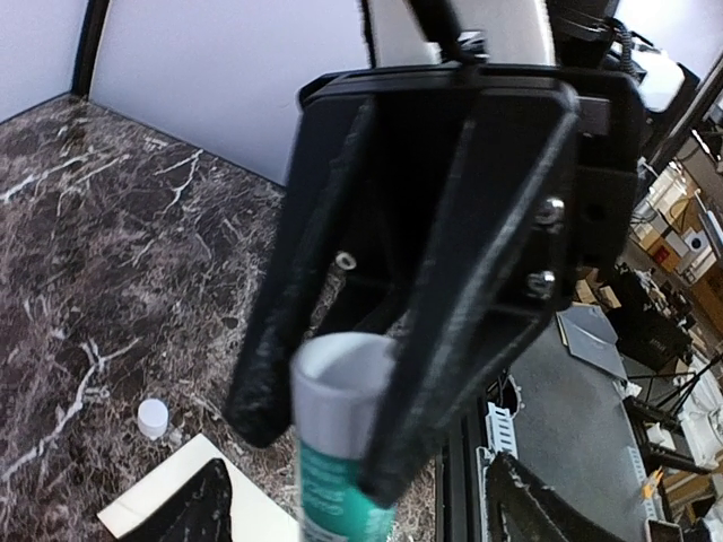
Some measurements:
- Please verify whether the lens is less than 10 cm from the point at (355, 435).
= Yes.
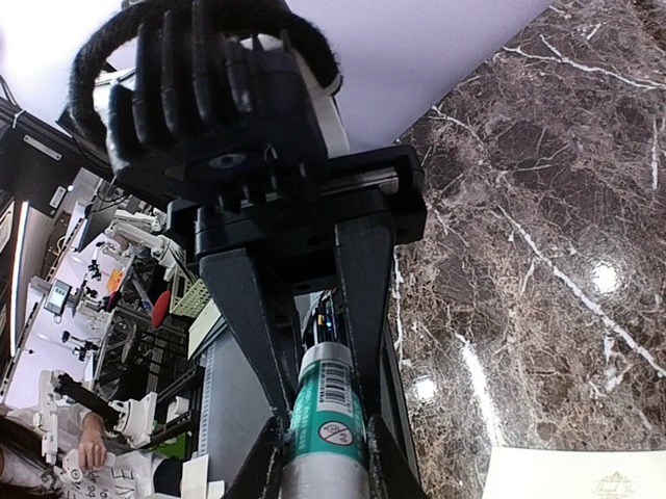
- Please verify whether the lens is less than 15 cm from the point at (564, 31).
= No.
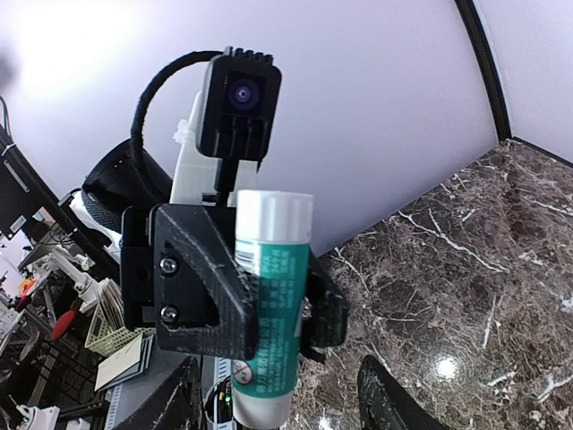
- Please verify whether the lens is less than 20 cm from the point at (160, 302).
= Yes.
